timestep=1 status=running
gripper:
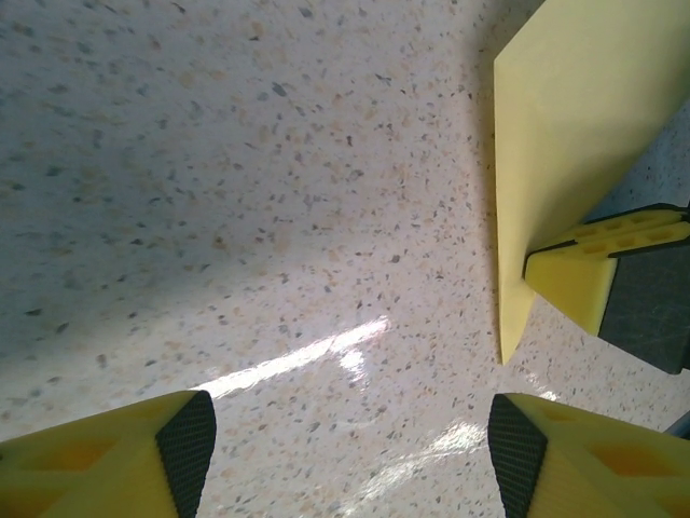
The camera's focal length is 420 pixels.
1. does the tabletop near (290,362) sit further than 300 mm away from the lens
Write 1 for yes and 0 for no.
0
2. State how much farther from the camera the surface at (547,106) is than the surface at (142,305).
57 mm.
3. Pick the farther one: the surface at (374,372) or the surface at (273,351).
The surface at (374,372).
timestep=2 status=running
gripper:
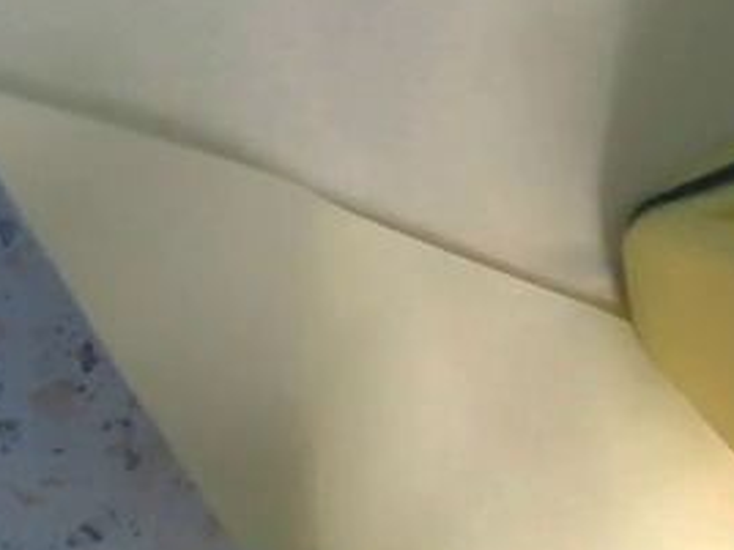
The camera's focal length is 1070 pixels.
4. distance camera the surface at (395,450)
107 mm.
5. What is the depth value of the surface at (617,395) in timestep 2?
113 mm.
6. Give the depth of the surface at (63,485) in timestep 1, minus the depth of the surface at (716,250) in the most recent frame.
-35 mm.
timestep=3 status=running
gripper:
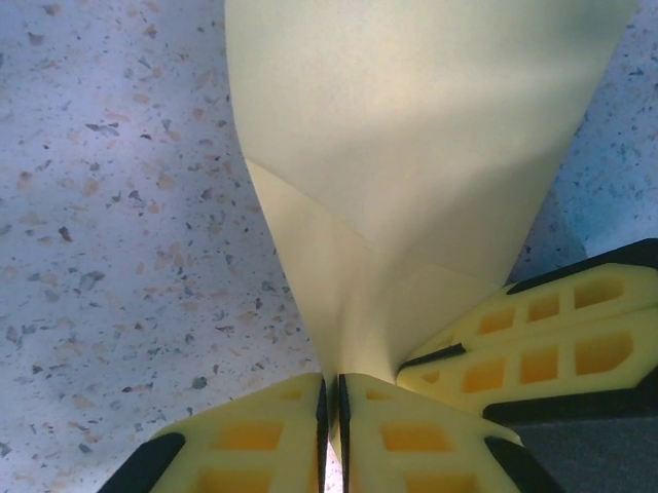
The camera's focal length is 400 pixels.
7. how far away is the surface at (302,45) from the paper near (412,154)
39 mm.
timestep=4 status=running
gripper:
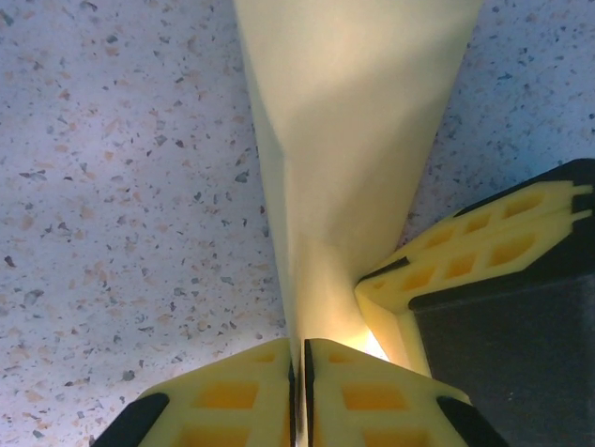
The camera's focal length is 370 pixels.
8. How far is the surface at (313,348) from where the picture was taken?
81 mm.
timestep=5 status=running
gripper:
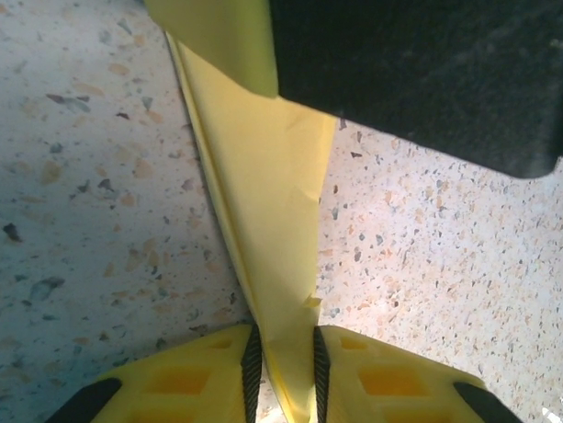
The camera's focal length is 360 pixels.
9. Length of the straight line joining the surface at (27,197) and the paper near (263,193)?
47 mm.
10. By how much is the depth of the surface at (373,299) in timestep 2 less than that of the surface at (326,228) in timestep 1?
44 mm.
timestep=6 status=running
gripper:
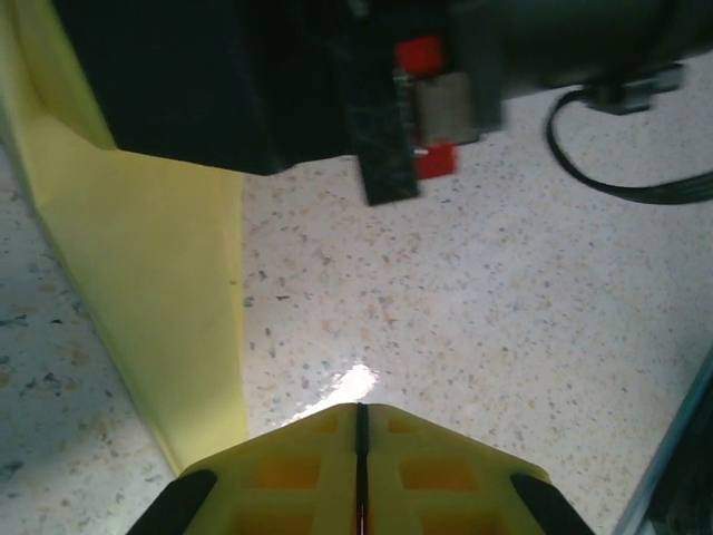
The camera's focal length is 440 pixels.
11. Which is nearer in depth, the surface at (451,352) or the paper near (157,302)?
The paper near (157,302).
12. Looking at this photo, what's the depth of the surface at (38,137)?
110 mm.
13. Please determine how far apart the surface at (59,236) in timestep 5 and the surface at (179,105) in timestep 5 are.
36 mm.
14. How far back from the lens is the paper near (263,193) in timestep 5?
86 mm.
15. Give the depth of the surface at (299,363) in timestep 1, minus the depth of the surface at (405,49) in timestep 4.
36 mm.
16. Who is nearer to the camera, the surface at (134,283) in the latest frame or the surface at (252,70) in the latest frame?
The surface at (252,70) in the latest frame.
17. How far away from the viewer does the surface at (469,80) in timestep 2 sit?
103 mm.
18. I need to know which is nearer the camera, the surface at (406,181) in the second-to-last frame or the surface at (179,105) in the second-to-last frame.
The surface at (179,105) in the second-to-last frame.
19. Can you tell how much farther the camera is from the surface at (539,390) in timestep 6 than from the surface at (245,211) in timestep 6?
80 mm.
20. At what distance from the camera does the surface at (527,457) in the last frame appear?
211 mm.
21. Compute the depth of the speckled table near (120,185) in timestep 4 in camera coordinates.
109 mm.
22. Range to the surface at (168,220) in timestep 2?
98 mm.
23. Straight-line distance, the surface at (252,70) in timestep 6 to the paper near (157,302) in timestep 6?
75 mm.
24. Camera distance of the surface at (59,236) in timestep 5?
68 mm.
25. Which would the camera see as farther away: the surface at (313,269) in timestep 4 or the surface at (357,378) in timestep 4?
The surface at (313,269) in timestep 4.
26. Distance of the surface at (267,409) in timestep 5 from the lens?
100 mm.
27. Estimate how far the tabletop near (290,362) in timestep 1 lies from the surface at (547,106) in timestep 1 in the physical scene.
151 mm.
